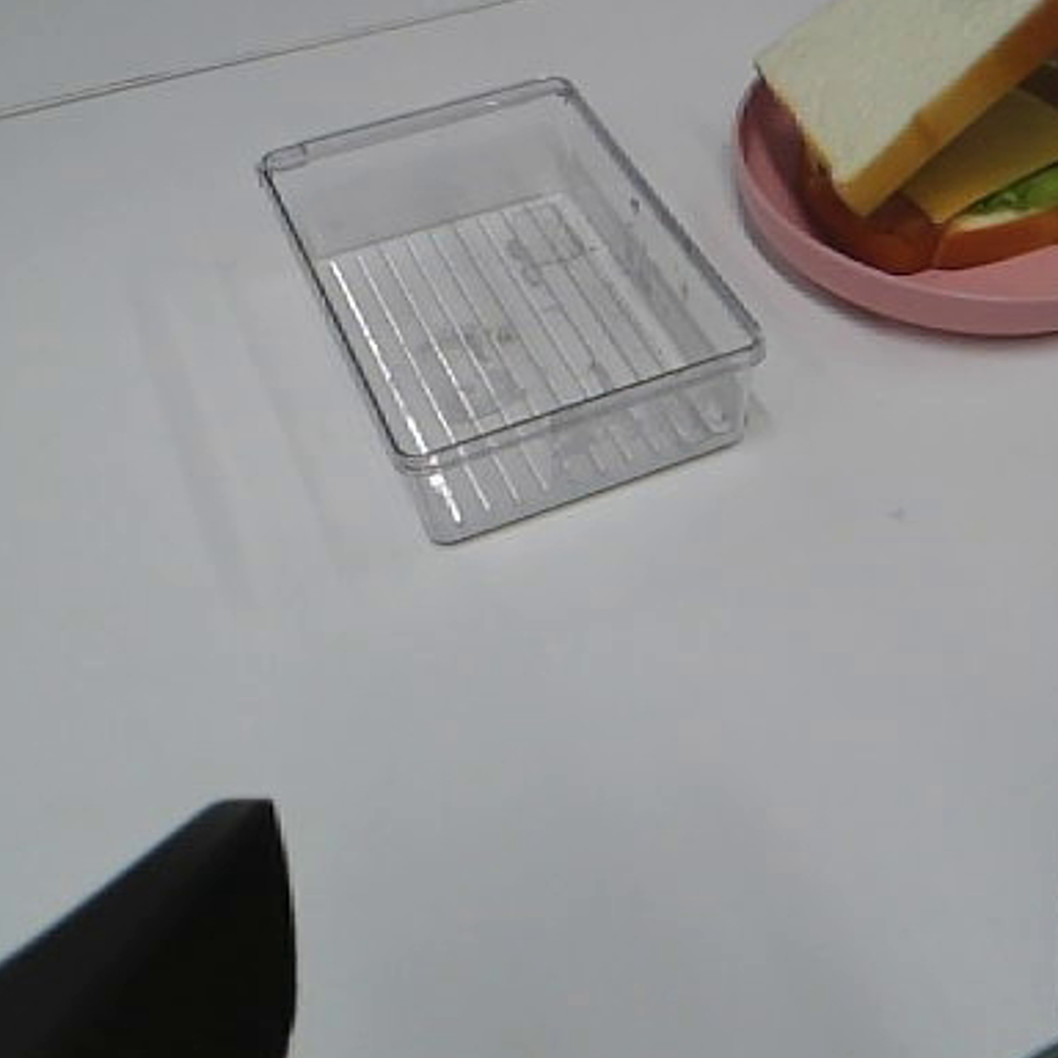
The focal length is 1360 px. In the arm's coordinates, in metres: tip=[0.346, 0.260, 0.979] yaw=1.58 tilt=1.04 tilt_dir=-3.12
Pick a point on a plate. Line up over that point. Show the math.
Plate: at (1007, 298)
Spot straight below the gripper: below the picture
Error right in the picture ~ 0.129 m
Error up in the picture ~ 0.338 m
Picture right, in the arm's axes = (cos(yaw), sin(yaw)) = (cos(1.58), sin(1.58)) = (-0.009, 1.000)
Picture up, in the arm's axes = (-sin(yaw), cos(yaw)) = (-1.000, -0.009)
Move = error right * picture right + error up * picture up = 0.129 * (-0.009, 1.000) + 0.338 * (-1.000, -0.009) = (-0.339, 0.126) m
Goal = tip + move = (0.346, 0.260) + (-0.339, 0.126) = (0.007, 0.386) m
Distance to move = sqrt((-0.339)**2 + 0.126**2) = 0.362 m
Lined up already (within 0.02 m)? 0.362 >= 0.02, so no
